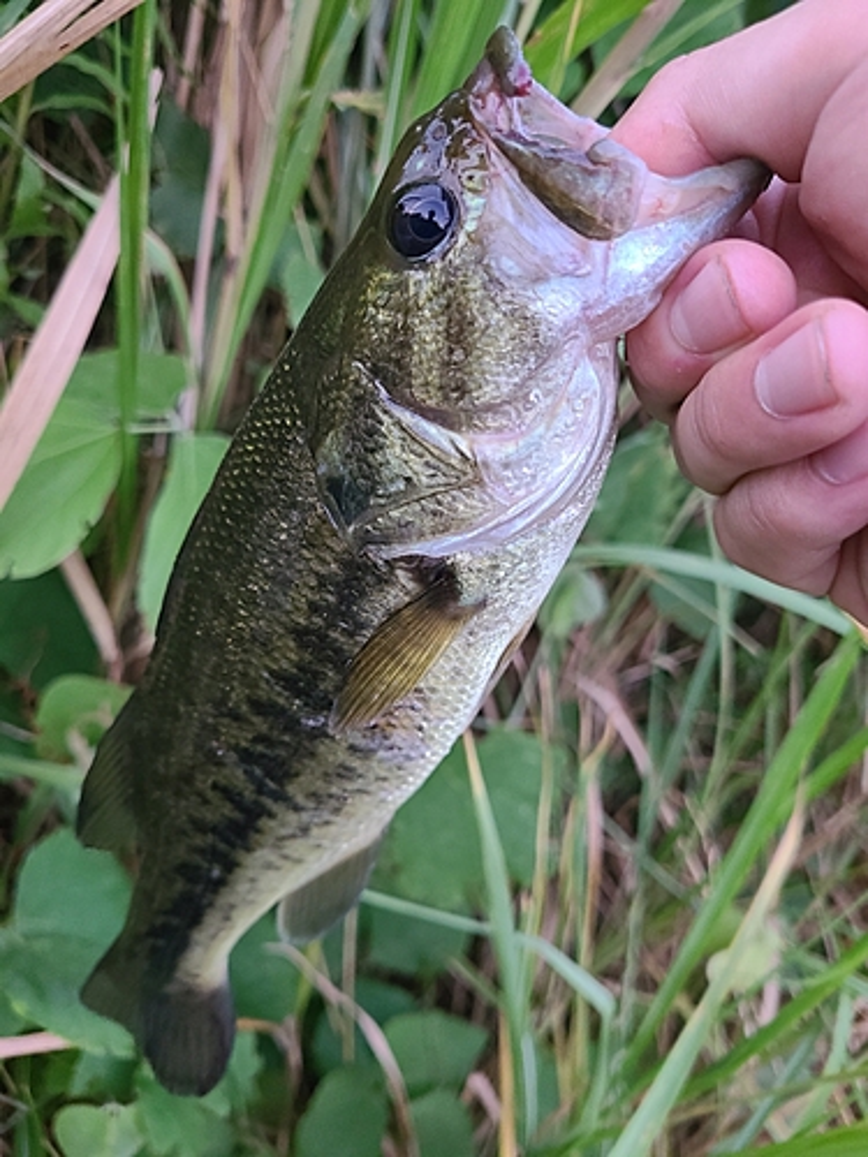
Tell me the distance from the viewpoint to the spot at [535, 466]. (in centimetres) Leave out the unit.
Answer:
22.0
I'm wondering how far the spot at [343, 755] is from the fish at pixel [383, 538]. (in centimetres) Leave out the unit.
Answer:
4.7
Calculate the distance from the spot at [535, 466] to the spot at [452, 253]. (in centimetres) Leave out the unit.
Answer:
3.6
Depth to the fish at pixel [383, 538], please. (in centimetres) Leave out the unit.
Answer:
22.9
